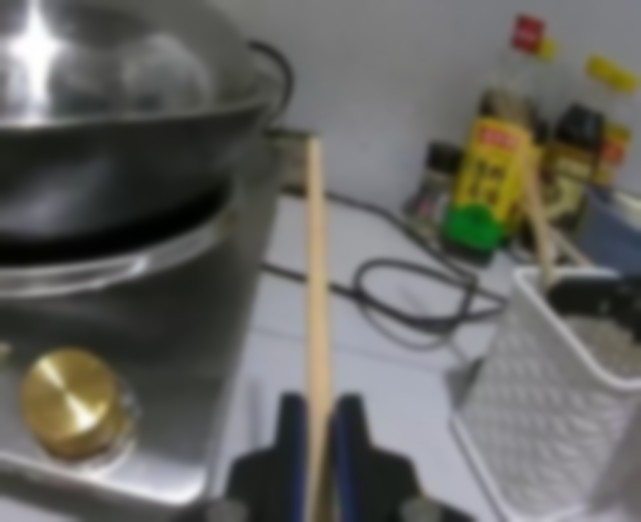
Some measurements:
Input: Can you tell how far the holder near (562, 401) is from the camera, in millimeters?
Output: ~228 millimetres
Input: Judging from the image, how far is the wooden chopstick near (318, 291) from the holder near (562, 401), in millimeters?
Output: ~151 millimetres
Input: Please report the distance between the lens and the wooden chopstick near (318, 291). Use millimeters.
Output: ~156 millimetres
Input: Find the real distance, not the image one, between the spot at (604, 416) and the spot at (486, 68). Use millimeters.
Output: ~463 millimetres
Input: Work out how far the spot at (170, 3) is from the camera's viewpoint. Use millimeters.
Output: ~279 millimetres
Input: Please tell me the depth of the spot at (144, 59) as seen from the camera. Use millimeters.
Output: ~247 millimetres
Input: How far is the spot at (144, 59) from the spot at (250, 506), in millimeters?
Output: ~235 millimetres
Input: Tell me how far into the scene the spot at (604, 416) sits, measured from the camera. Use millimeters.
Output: ~210 millimetres
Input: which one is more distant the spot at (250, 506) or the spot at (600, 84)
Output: The spot at (600, 84)
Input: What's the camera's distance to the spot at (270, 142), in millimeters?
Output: ~592 millimetres
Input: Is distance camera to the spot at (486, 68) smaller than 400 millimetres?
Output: No
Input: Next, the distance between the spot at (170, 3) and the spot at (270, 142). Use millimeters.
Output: ~315 millimetres
